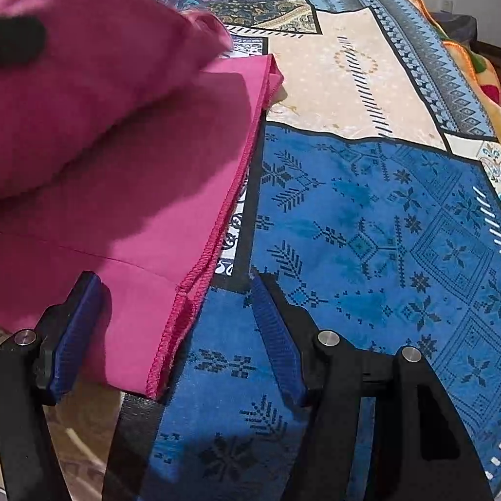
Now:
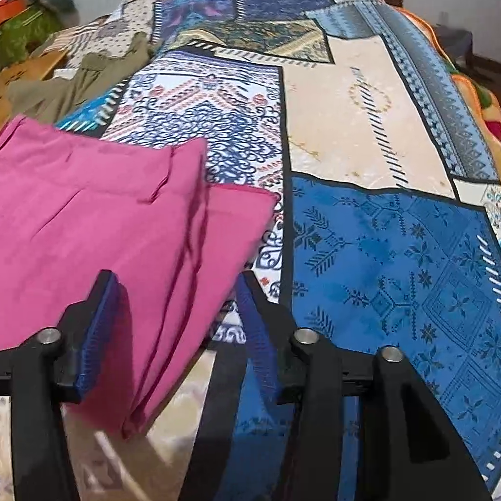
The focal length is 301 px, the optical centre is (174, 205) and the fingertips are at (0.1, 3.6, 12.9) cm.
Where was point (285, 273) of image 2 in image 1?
[249, 207]
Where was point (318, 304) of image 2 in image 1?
[284, 238]
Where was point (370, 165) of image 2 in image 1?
[353, 119]
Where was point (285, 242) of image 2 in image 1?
[251, 178]
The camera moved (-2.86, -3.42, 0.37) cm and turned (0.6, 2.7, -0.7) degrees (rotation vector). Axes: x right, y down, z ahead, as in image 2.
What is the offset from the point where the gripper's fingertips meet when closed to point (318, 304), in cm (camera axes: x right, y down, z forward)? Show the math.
Match in image 1: (284, 238)
Lens distortion: too large to triangulate
Estimated depth ≈ 14.2 cm
Right of the camera ≈ 7.7 cm
Down from the camera ≈ 5.3 cm
Offset = (right, down, depth) − fingertips = (7.7, 5.3, 14.2) − (0.1, 3.6, 12.9) = (7.6, 1.7, 1.3) cm
Would the fingertips close on that exact spot? no
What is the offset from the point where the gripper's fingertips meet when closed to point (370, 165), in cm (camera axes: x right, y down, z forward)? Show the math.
Match in image 1: (353, 119)
Lens distortion: too large to triangulate
Estimated depth ≈ 21.4 cm
Right of the camera ≈ 16.6 cm
Down from the camera ≈ -3.4 cm
Offset = (right, down, depth) − fingertips = (16.6, -3.4, 21.4) − (0.1, 3.6, 12.9) = (16.5, -7.0, 8.5) cm
Would the fingertips close on that exact spot? no
